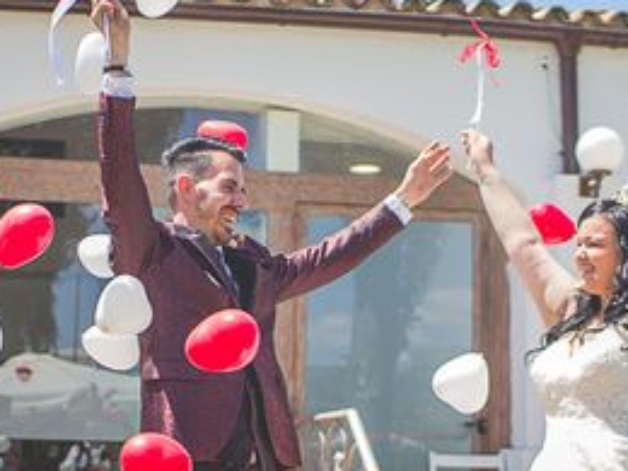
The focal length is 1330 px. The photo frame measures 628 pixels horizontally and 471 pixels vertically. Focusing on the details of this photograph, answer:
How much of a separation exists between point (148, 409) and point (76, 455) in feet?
14.0

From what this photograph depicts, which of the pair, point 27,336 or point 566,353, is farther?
point 27,336

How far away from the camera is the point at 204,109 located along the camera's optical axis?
8158 millimetres

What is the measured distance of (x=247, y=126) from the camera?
8.20 meters

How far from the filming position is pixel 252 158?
8127mm

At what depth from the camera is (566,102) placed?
827 centimetres

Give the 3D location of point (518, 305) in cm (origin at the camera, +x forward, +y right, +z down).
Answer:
(828, 126, 44)

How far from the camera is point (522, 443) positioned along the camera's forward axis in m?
8.04

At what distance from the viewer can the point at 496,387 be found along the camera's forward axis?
26.9 feet

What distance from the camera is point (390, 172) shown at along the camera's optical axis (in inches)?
330

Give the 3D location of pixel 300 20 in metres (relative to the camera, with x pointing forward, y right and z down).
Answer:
(7.94, -0.08, -1.25)

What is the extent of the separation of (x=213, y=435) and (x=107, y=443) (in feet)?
14.4

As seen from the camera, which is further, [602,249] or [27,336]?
[27,336]

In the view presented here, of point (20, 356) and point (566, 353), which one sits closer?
point (566, 353)

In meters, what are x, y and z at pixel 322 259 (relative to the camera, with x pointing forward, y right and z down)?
(4.01, 0.02, 0.07)

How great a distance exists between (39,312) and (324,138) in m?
2.04

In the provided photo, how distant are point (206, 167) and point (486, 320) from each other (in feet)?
16.1

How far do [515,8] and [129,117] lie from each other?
16.9 ft

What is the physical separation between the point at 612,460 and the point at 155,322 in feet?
4.33

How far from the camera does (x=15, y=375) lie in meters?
7.65

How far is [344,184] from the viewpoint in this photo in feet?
26.9
